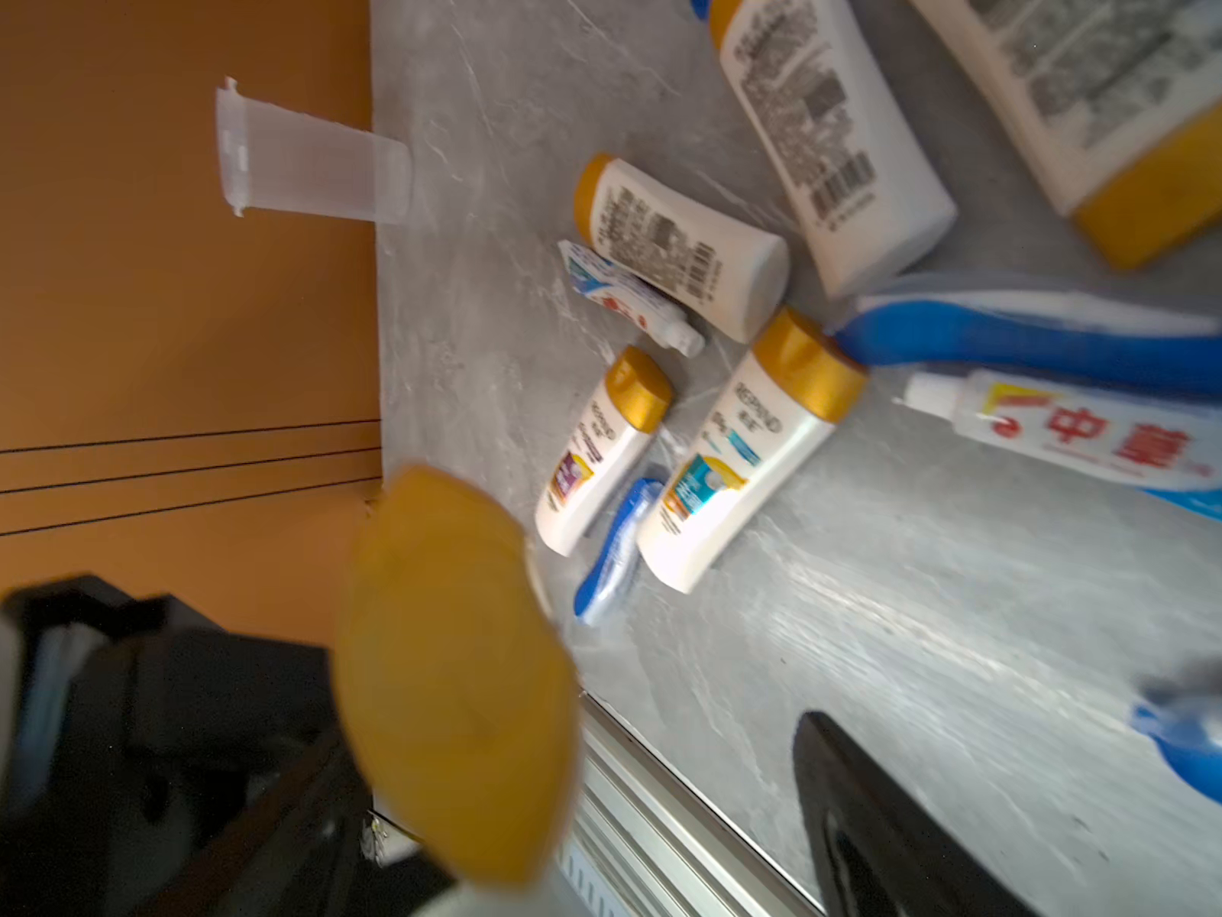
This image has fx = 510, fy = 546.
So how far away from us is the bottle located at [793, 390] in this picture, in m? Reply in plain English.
In this image, the depth of the bottle located at [793, 390] is roughly 0.181 m.
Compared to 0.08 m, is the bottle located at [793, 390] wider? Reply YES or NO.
NO
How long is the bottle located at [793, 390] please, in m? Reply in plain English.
The estimated length of the bottle located at [793, 390] is 0.118 m.
